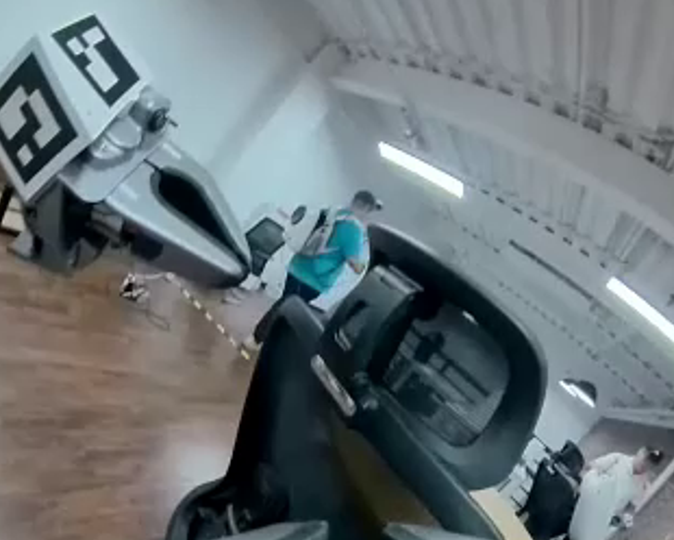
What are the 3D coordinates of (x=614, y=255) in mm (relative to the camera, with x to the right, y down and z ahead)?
(2839, -304, 2844)

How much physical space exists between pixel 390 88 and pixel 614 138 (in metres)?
1.978

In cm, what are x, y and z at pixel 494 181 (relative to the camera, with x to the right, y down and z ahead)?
(183.7, -111.2, 376.5)

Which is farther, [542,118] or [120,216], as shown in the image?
[542,118]

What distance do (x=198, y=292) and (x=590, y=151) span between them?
3.384 metres

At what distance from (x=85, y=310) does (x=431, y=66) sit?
3.251 m

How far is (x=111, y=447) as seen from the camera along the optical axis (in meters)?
1.034

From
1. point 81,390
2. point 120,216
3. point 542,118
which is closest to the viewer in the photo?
point 120,216

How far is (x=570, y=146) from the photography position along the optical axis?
79.77 inches

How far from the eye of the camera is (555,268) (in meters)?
3.587

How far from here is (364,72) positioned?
11.019 feet

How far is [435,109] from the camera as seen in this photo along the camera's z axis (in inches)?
108.14

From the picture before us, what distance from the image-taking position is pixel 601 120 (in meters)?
1.849

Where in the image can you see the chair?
[420,373]

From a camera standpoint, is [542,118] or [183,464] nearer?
[183,464]

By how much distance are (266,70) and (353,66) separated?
90.1 cm

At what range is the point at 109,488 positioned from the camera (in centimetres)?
86.6

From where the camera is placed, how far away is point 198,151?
11.269 feet
